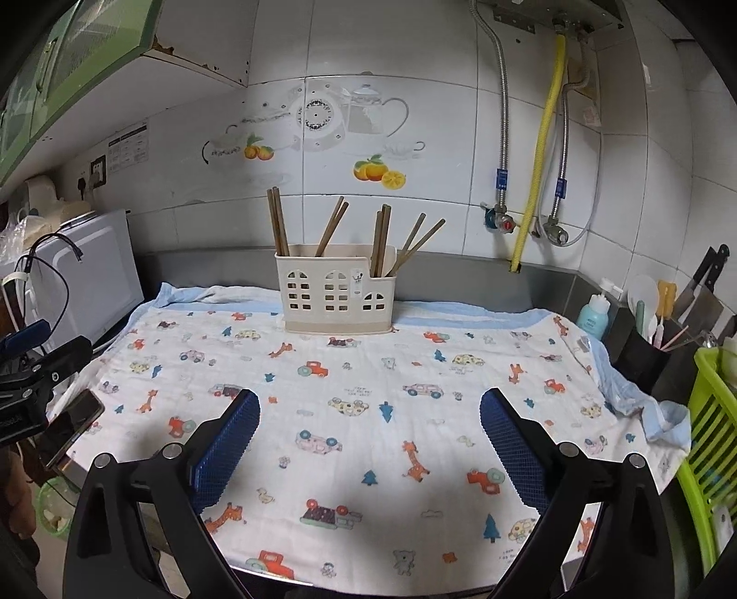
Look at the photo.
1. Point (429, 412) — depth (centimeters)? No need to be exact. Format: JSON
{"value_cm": 35}
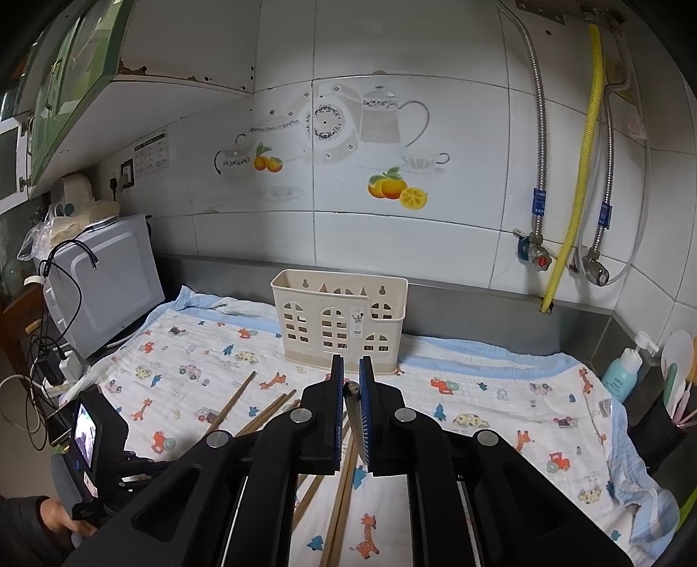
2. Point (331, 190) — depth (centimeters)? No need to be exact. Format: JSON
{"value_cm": 45}
